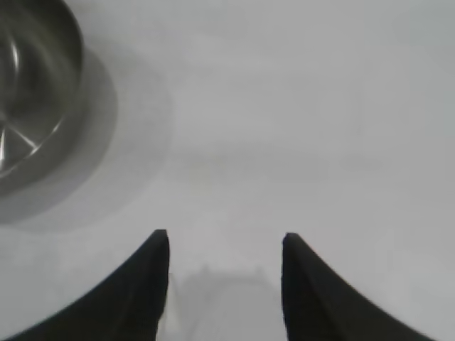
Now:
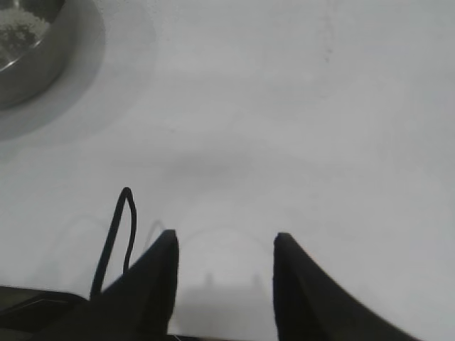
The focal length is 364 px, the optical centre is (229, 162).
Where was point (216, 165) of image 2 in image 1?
[232, 275]
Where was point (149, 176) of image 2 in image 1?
hidden
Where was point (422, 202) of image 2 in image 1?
out of view
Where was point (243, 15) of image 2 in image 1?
[259, 93]
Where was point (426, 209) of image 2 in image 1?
out of view
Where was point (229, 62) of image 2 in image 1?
[244, 148]
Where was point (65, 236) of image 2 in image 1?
out of view
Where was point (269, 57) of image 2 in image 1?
[289, 142]
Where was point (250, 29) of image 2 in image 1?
[267, 109]
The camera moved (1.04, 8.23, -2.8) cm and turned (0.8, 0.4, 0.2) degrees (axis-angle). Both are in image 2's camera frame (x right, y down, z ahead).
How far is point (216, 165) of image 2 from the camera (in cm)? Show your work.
In image 1: (232, 275)
Lens distortion: small
Corrected for the turn = (232, 275) rotated by (-0.8, -0.4, -0.2) degrees = (230, 281)
Parallax in y = 281 - 165 = 116 px
Pixels from centre = 281 - 162 = 119 px
Depth = (focal length × move down - pixels from centre × move ahead) / parallax = (364 × 8.23 - 119 × (-2.8)) / 116 = (2995.72 - (-333.2)) / 116 = 3328.92 / 116 = 28.7 cm
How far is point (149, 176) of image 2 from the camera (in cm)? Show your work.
In image 1: hidden, so can't triangulate
Depth ≈ 28.3 cm
